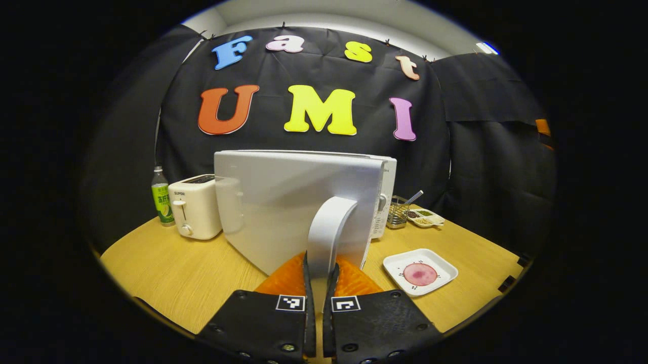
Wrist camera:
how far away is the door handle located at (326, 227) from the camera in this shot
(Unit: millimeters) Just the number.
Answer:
108
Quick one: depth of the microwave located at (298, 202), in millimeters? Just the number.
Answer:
148
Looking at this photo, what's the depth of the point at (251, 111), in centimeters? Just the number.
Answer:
61.9
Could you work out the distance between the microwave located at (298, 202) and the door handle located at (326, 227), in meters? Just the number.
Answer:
0.049
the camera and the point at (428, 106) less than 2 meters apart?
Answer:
Yes.
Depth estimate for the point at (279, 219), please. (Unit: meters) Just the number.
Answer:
0.166
